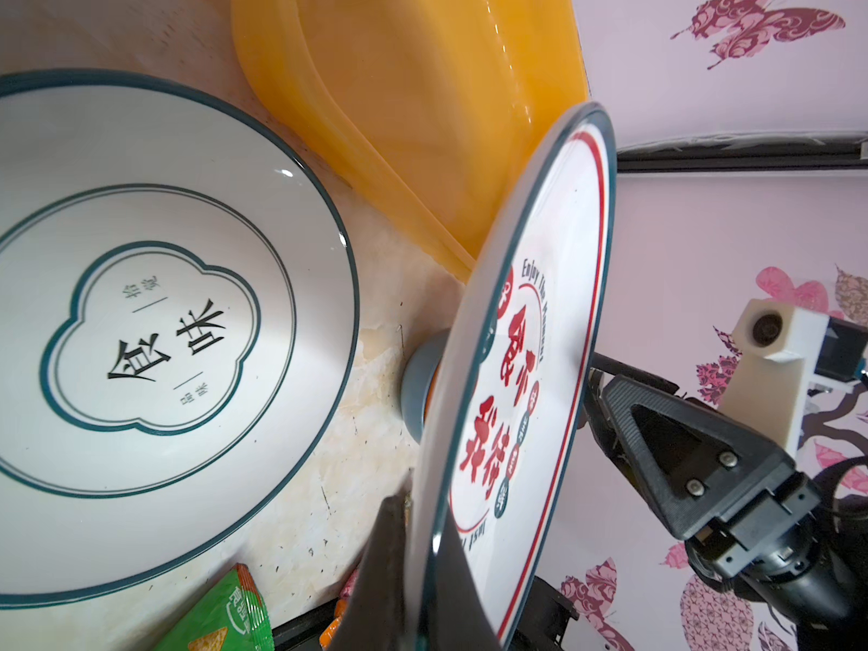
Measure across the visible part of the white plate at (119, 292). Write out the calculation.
True span ≈ 19.2 cm
Edges: (120, 73), (120, 587)
Span in the image = 587 - 73 = 514 px
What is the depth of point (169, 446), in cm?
18.0
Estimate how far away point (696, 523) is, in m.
0.189
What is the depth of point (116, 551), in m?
0.161
